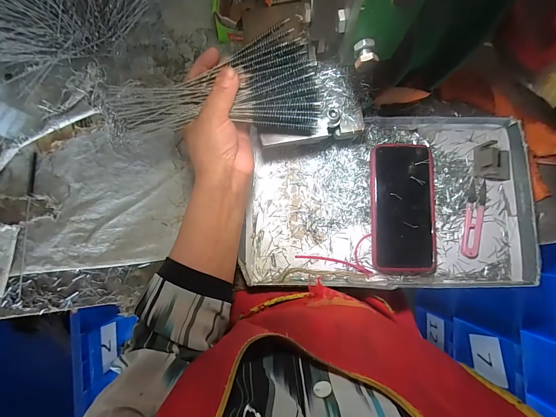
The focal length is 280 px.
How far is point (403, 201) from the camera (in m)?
0.348
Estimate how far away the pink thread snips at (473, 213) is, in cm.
36.2
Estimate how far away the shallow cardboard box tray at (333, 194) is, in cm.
35.7
